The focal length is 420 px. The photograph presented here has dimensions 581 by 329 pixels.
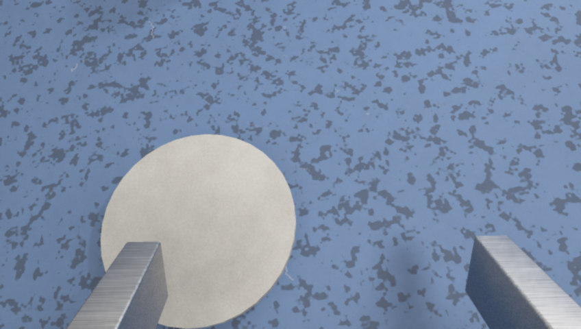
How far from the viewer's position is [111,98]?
0.220m

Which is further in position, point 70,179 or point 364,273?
point 70,179

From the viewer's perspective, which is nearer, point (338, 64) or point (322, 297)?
point (322, 297)

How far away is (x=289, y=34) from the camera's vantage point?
227 mm

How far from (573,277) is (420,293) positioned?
0.201 ft

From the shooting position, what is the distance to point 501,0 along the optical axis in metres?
0.224

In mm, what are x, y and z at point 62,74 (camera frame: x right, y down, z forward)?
(-125, -50, 229)

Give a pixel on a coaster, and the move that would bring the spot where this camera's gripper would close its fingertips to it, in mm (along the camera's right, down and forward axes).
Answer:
[205, 225], offset (-46, -4, 60)

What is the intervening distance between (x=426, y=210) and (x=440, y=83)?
2.63 inches

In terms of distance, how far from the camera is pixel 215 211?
18.6 centimetres

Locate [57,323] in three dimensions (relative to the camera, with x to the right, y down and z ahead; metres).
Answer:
(-0.099, 0.068, 0.177)

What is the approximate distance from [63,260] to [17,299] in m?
0.024

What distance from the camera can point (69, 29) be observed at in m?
0.241

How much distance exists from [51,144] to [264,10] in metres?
0.134

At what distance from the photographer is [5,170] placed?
20.8cm

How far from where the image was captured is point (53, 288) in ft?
0.601

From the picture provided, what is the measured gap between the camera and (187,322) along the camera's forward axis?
6.65 inches

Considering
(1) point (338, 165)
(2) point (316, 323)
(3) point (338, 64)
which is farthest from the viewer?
(3) point (338, 64)
